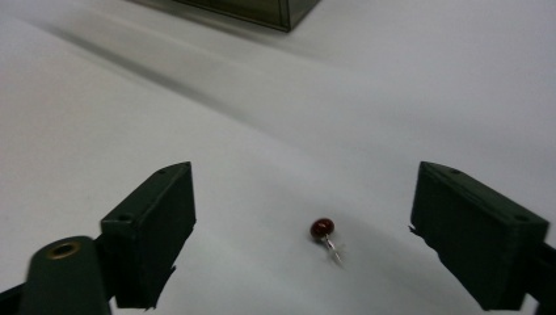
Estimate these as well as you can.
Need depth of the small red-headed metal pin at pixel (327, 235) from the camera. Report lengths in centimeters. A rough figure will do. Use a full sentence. The scene depth at the small red-headed metal pin at pixel (327, 235) is 13 centimetres.
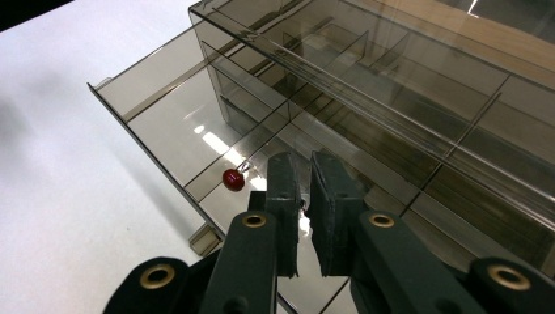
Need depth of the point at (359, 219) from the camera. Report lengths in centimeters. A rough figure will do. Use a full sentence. The scene depth at the point at (359, 219) is 7 centimetres.
